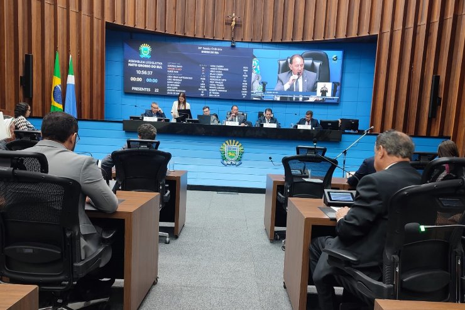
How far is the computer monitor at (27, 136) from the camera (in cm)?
341.2
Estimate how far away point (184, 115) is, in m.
5.973
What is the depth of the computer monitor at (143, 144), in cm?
325.4
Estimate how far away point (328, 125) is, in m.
5.762
